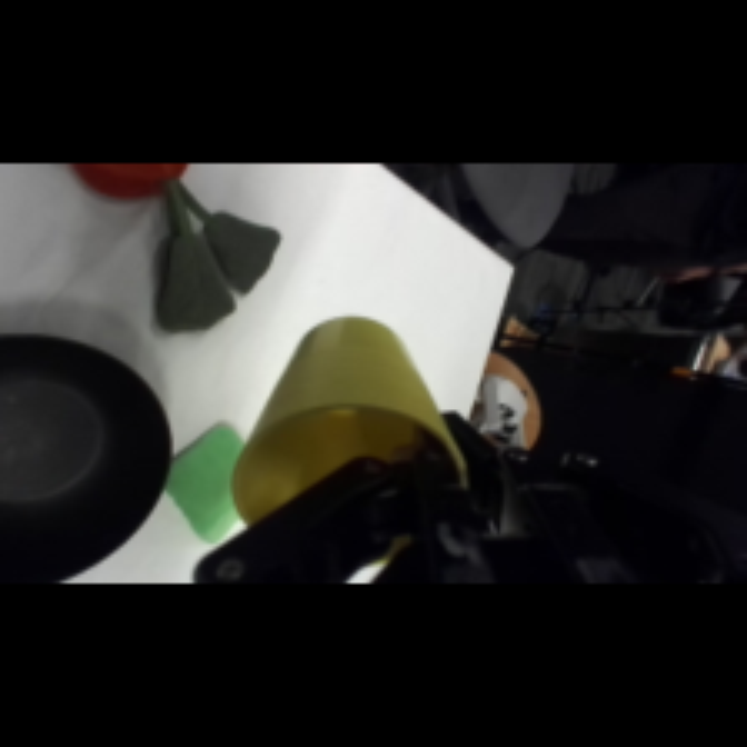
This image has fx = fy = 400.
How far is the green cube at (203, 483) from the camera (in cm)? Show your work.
True size ≈ 9.4 cm
Opposite edges: (201, 538), (206, 431)
Size in the image = √((206 - 201)² + (538 - 431)²) = 107 px
Distance = focal length · true size / size in the image = 400 · 9.4 / 107 = 35.1 cm
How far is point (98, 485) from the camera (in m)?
0.320
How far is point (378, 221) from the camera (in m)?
0.468
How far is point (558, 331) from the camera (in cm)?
170.0
